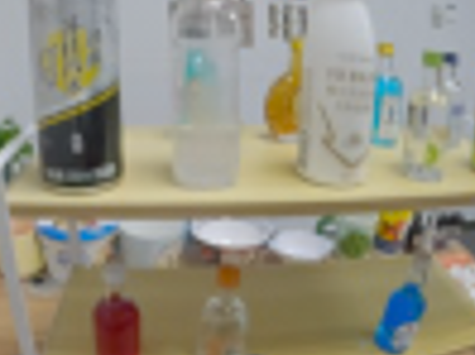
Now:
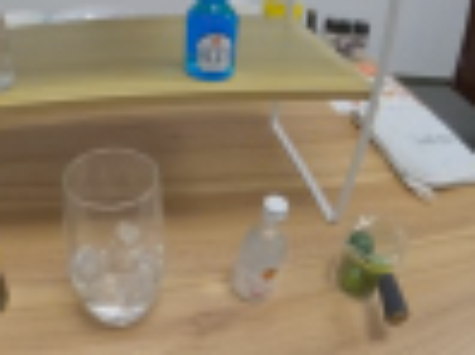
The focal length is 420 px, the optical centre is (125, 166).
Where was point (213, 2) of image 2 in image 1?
[409, 292]
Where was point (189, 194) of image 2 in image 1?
out of view
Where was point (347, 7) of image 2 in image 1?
hidden
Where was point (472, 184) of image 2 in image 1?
out of view
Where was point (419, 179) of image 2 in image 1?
out of view
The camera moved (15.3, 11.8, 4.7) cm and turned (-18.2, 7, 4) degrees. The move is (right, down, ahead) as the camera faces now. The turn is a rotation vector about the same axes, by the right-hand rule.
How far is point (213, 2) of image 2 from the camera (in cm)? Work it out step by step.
Match in image 1: (409, 292)
Lens distortion: too large to triangulate
Depth ≈ 28.7 cm
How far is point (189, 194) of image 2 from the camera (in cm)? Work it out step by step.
Match in image 1: out of view, so can't triangulate
Depth ≈ 45.6 cm
